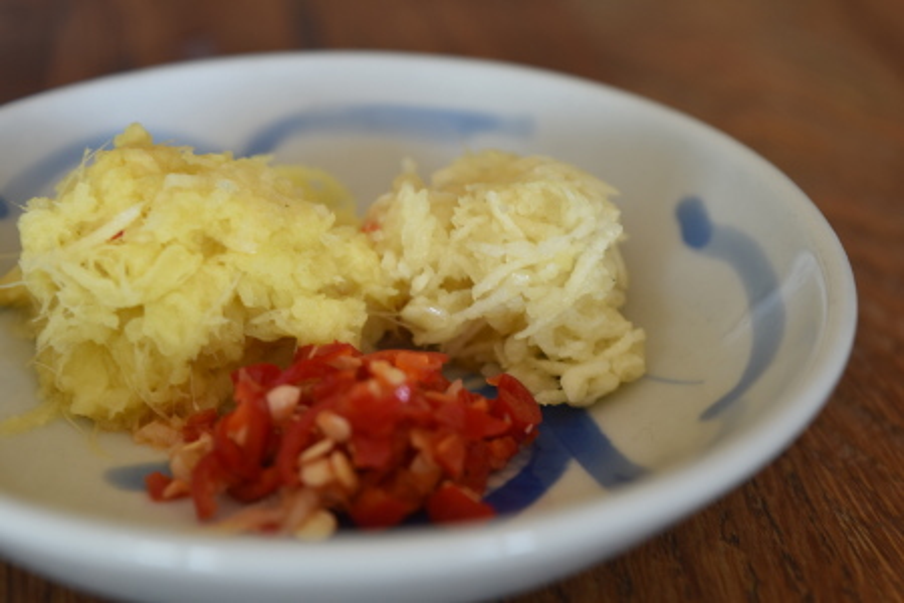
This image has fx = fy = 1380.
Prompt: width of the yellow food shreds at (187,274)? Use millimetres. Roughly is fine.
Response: approx. 45 mm

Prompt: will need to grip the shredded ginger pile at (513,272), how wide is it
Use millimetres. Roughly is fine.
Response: approx. 44 mm

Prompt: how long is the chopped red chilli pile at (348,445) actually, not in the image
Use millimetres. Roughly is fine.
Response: approx. 47 mm

